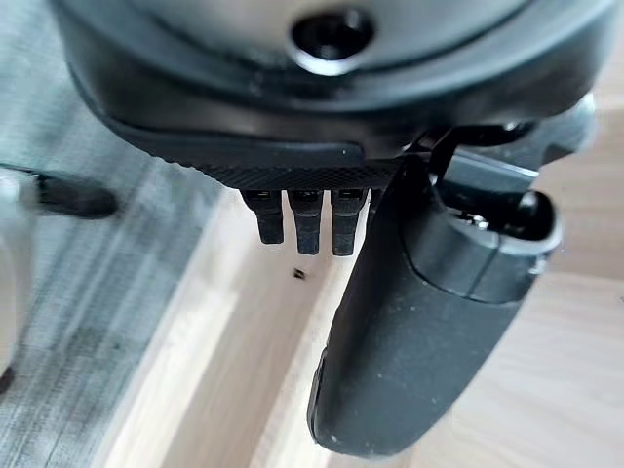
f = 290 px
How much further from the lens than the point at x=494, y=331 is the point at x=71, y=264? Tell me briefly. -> About 18.8 inches further away.
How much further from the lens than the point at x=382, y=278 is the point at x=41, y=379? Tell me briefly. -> About 18.4 inches further away.
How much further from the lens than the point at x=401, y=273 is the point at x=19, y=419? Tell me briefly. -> About 17.4 inches further away.
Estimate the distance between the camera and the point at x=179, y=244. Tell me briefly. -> 24.8 inches, roughly.
